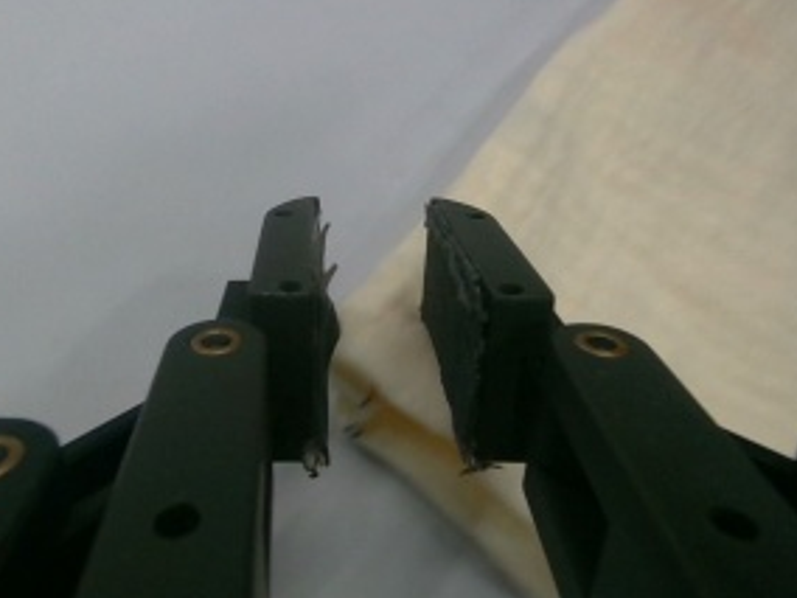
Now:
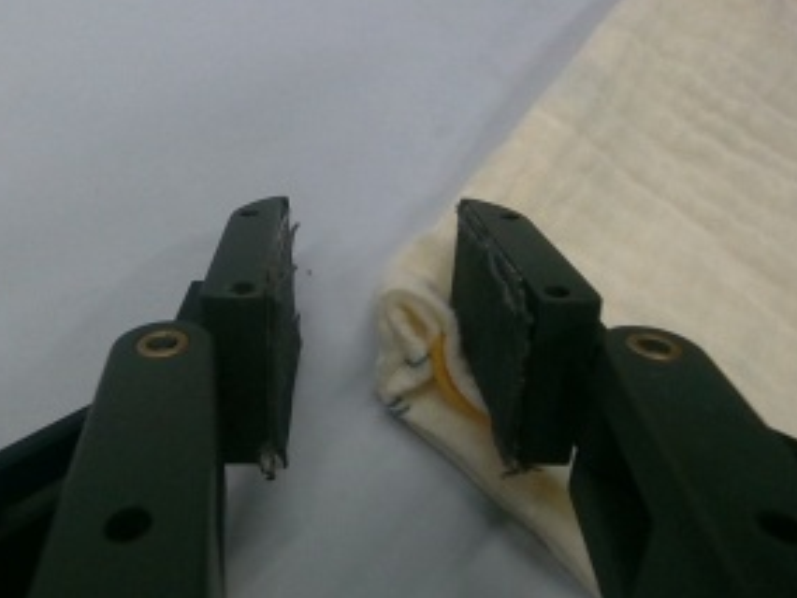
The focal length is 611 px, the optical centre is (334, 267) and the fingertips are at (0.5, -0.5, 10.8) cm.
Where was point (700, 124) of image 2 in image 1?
[632, 160]
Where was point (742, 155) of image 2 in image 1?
[669, 190]
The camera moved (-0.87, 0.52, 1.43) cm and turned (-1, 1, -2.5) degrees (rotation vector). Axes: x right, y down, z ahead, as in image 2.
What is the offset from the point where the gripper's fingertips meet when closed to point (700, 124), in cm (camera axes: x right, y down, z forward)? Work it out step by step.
Match in image 1: (632, 160)
Lens distortion: small
With the camera's turn undone = (632, 160) rotated by (1, -1, 2.5) degrees = (624, 163)
Shift in x = 624 - 700 = -76 px
Pixels from centre = 624 - 334 = 290 px
Depth = (focal length · move right - pixels from centre · move ahead) / shift = (611 · (-0.87) - 290 · 1.43) / (-76) = (-531.57 - 414.7) / (-76) = -946.27 / (-76) = 12.5 cm
Right of the camera = (x - centre x) · depth / focal length = (700 - 334) · 12.5 / 611 = 7.5 cm
Down from the camera = (y - centre y) · depth / focal length = (124 - 267) · 12.5 / 611 = -2.9 cm
From the fingertips = (right, down, depth) - fingertips = (7.5, -2.9, 12.5) - (0.5, -0.5, 10.8) = (7.0, -2.4, 1.7) cm
Between the fingers? no
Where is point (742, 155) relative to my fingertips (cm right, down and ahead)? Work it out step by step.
Match in image 1: (669, 190)
Lens distortion: small
With the camera's turn undone = (669, 190) rotated by (1, -1, 2.5) degrees = (659, 194)
Shift in x = 659 - 742 = -83 px
Pixels from centre = 659 - 334 = 325 px
Depth = (focal length · move right - pixels from centre · move ahead) / shift = (611 · (-0.87) - 325 · 1.43) / (-83) = (-531.57 - 464.75) / (-83) = -996.32 / (-83) = 12.0 cm
Right of the camera = (x - centre x) · depth / focal length = (742 - 334) · 12.0 / 611 = 8.0 cm
Down from the camera = (y - centre y) · depth / focal length = (155 - 267) · 12.0 / 611 = -2.2 cm
From the fingertips = (right, down, depth) - fingertips = (8.0, -2.2, 12.0) - (0.5, -0.5, 10.8) = (7.5, -1.7, 1.2) cm
Between the fingers? no
